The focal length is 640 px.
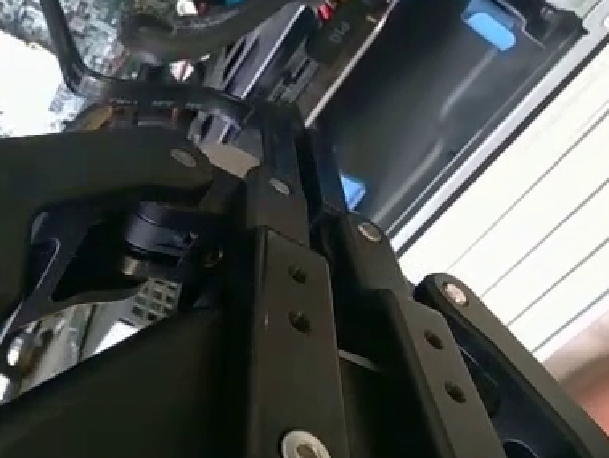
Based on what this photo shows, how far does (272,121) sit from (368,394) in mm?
83

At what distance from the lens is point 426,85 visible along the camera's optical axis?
252 millimetres

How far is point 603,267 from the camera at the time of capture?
47.5 cm

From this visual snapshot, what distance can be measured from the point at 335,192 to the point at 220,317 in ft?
0.191

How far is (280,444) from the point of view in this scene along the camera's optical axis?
6.9 cm

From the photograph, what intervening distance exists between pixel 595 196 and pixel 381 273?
1.178 ft

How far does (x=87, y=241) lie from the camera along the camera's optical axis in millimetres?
107

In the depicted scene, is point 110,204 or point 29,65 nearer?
point 110,204

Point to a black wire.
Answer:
(188, 28)

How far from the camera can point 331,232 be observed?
133 mm

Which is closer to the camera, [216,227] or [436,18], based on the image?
[216,227]

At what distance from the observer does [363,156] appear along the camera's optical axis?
0.876 ft

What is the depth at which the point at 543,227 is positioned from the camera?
445mm

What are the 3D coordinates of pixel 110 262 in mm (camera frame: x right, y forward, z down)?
(-34, 109, 6)

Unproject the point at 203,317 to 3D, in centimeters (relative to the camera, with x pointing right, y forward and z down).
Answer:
(-1.4, 9.1, 1.2)

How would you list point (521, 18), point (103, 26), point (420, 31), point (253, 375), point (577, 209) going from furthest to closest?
1. point (577, 209)
2. point (103, 26)
3. point (420, 31)
4. point (521, 18)
5. point (253, 375)

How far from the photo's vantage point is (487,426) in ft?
0.286

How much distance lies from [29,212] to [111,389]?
0.026 meters
